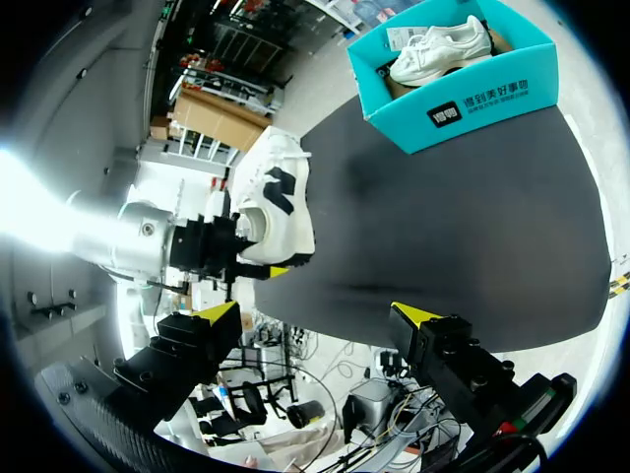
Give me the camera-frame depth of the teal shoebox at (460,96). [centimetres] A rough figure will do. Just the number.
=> 21
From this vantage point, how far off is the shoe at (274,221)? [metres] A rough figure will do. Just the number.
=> 0.34
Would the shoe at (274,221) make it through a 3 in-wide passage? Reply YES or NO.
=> NO
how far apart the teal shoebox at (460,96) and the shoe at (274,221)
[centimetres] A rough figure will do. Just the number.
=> 37
